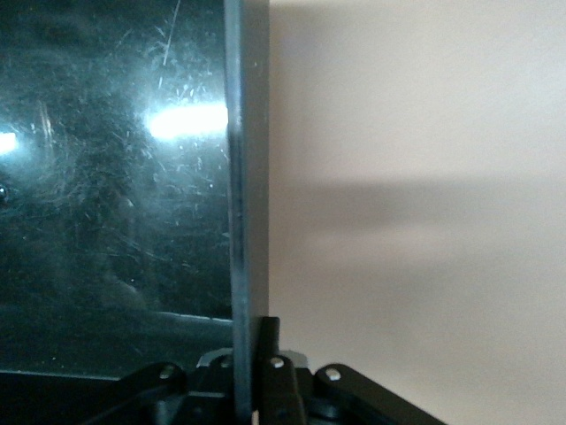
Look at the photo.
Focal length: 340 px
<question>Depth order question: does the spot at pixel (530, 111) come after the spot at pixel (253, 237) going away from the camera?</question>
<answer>yes</answer>
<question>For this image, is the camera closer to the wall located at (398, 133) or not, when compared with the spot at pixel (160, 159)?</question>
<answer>no</answer>
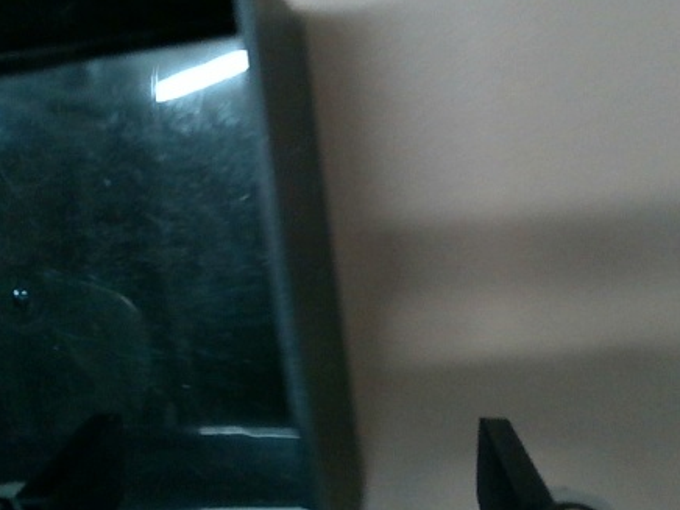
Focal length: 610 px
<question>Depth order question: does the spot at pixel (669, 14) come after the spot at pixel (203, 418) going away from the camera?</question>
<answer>no</answer>
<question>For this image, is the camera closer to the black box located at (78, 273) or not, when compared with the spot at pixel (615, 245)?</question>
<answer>no</answer>
